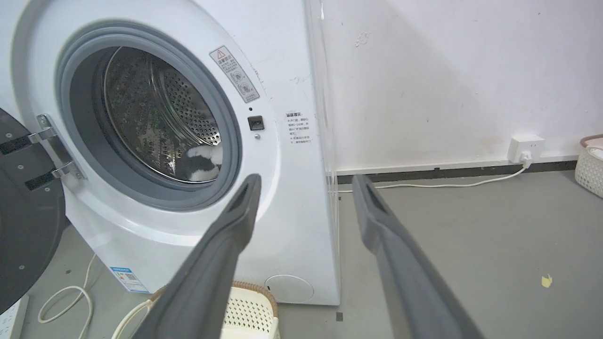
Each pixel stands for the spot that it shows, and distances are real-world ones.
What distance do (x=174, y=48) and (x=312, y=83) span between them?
196mm

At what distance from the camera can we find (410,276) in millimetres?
67

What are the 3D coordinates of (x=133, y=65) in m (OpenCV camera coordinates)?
(-0.373, -0.229, 0.507)

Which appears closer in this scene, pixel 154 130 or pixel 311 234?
pixel 311 234

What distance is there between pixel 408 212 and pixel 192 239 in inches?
26.81

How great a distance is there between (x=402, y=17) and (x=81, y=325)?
50.52 inches

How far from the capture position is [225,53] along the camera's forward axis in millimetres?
307

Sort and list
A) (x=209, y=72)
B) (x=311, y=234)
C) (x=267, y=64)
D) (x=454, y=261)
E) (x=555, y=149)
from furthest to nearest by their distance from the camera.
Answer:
(x=555, y=149) > (x=454, y=261) > (x=311, y=234) > (x=209, y=72) > (x=267, y=64)

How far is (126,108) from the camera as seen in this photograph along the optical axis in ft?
1.710

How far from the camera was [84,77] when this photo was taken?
0.385 m

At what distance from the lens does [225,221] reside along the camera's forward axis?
82mm

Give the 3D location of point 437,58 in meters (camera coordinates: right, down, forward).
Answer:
(0.435, -0.344, 0.713)

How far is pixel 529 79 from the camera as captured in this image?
70.6 centimetres

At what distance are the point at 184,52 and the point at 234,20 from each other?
0.314 ft

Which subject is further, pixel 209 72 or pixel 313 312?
pixel 313 312

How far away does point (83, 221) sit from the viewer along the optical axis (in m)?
0.510

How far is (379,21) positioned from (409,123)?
1.146ft

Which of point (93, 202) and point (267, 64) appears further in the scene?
point (93, 202)

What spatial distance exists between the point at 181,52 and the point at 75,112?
26.1 centimetres

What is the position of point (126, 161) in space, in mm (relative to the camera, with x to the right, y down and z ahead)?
(-383, -13, 501)

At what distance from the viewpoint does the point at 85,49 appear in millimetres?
329

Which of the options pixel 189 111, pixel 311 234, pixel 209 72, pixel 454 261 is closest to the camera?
pixel 209 72

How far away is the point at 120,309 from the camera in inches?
25.00
